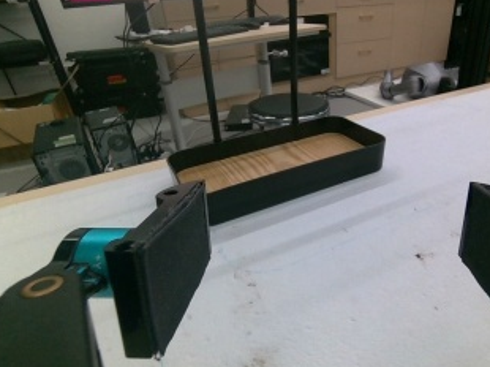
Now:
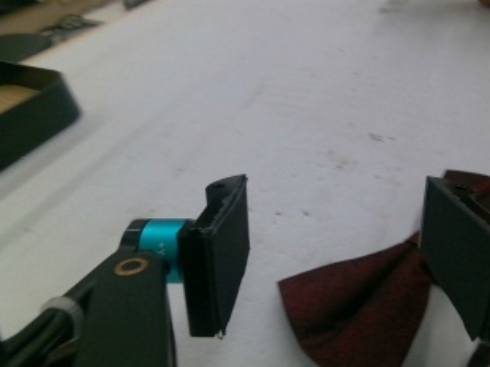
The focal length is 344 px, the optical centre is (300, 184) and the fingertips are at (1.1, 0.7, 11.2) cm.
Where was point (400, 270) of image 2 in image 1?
out of view
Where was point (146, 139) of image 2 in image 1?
[428, 201]
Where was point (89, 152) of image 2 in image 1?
[384, 196]
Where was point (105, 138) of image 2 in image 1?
[396, 190]
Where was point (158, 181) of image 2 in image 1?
[438, 234]
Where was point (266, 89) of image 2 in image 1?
out of view
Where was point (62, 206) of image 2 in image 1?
[366, 224]
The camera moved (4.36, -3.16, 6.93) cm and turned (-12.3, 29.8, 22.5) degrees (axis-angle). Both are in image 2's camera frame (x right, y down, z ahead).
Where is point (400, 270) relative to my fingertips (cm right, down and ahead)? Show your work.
Same point in image 1: out of view, so can't triangulate
Depth: about 12.8 cm
Right of the camera = (x - centre x) * depth / focal length = (400 - 300) * 12.8 / 344 = 3.7 cm
Down from the camera = (y - centre y) * depth / focal length = (270 - 184) * 12.8 / 344 = 3.2 cm
From the fingertips = (right, down, depth) - fingertips = (3.7, 3.2, 12.8) - (1.1, 0.7, 11.2) = (2.6, 2.5, 1.6) cm
Would the fingertips close on that exact spot? no
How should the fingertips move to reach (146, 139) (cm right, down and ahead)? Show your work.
Same point in image 1: (428, 201)
Lens distortion: small
Without the rotation = (428, 201) rotated by (12.3, -29.8, -22.5) degrees = (230, 114)
Parallax in x = 230 - 146 = 84 px
Pixels from centre = 230 - 300 = -70 px
Depth = (focal length * move right - pixels from centre * move ahead) / parallax = (344 * 4.36 - (-70) * 6.93) / 84 = (1499.84 - (-485.1)) / 84 = 1984.94 / 84 = 23.6 cm
Right of the camera = (x - centre x) * depth / focal length = (146 - 300) * 23.6 / 344 = -10.6 cm
Down from the camera = (y - centre y) * depth / focal length = (139 - 184) * 23.6 / 344 = -3.1 cm
From the fingertips = (right, down, depth) - fingertips = (-10.6, -3.1, 23.6) - (1.1, 0.7, 11.2) = (-11.7, -3.8, 12.4) cm
Would the fingertips close on that exact spot? no
